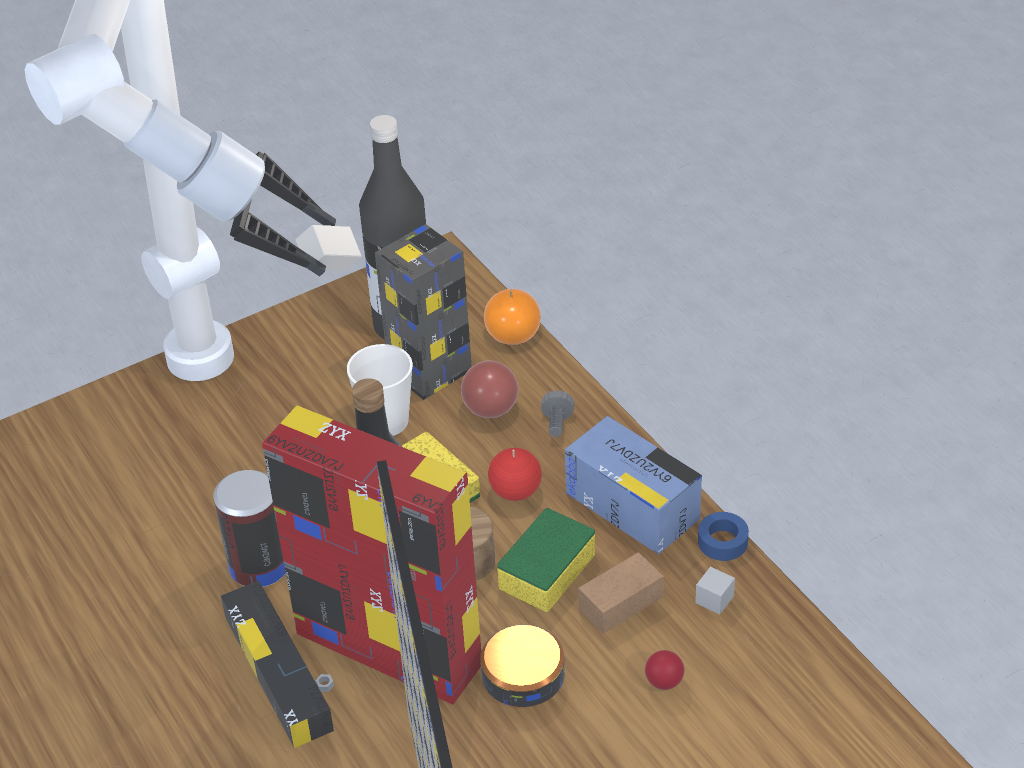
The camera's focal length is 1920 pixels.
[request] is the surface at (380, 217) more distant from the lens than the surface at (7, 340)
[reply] No.
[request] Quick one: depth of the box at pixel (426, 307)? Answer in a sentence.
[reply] Seen from the camera, the box at pixel (426, 307) lies at a depth of 2.18 m.
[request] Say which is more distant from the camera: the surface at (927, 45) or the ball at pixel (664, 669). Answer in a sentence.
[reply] Comparing the ball at pixel (664, 669) and the surface at (927, 45), the more distant object is the surface at (927, 45).
